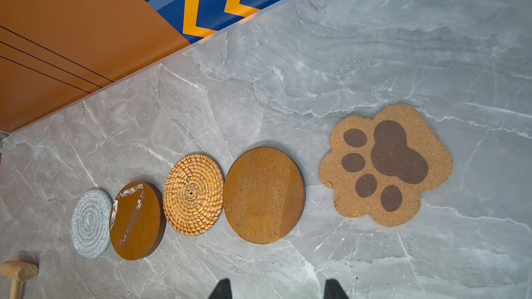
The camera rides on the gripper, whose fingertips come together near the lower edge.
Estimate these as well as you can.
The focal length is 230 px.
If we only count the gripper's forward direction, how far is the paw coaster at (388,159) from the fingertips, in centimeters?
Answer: 15.1
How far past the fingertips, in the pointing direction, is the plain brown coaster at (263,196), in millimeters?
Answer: 166
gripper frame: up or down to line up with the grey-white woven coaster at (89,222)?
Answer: down
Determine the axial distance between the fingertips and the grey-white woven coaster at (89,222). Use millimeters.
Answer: 237
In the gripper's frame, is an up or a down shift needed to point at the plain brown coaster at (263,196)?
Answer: down
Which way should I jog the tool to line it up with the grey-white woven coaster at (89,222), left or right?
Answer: left
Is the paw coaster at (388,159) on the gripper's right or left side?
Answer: right
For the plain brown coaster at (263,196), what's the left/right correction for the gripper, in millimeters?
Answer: left: 25
